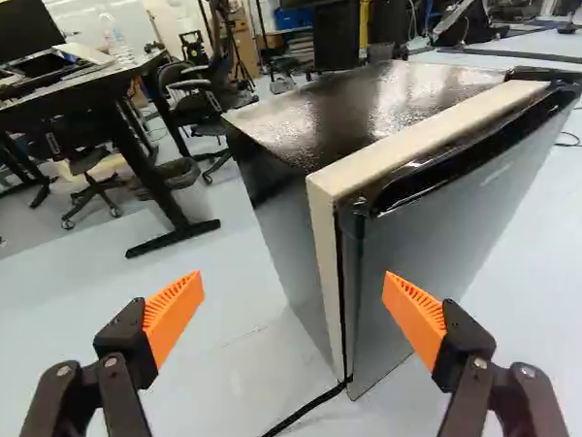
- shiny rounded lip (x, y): (460,171)
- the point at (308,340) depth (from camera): 34.2 inches
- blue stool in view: no
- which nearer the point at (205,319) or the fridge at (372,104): the fridge at (372,104)
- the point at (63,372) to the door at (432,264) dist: 16.3 inches
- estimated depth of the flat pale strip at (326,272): 13.8 inches
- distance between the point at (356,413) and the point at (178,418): 23.3 inches
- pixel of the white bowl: not in this picture
